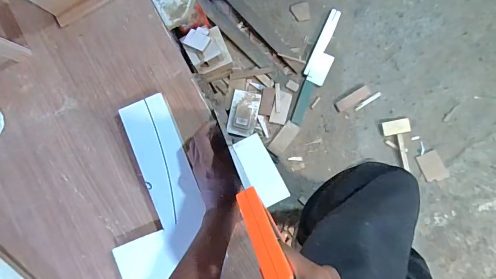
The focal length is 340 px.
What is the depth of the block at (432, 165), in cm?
122.5
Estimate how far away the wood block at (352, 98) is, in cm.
126.6
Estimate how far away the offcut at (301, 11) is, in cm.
128.3
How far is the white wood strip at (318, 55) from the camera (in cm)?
125.8
